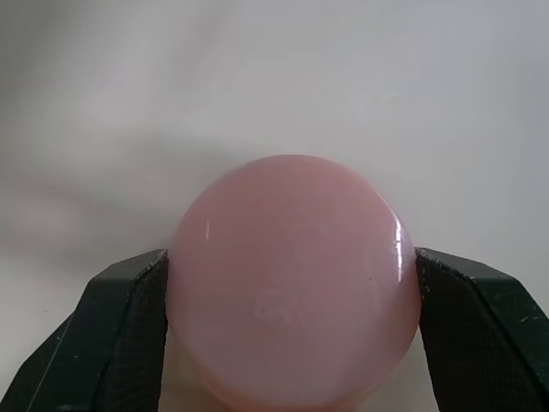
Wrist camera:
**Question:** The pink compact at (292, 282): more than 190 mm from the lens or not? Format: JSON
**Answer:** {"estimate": false}

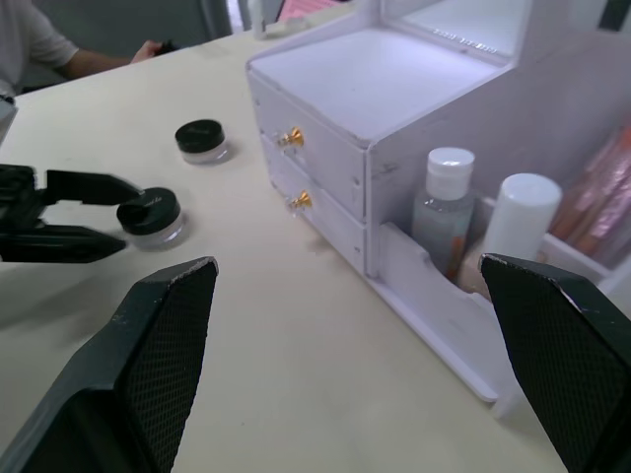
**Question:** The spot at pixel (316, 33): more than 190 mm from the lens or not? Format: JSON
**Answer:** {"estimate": true}

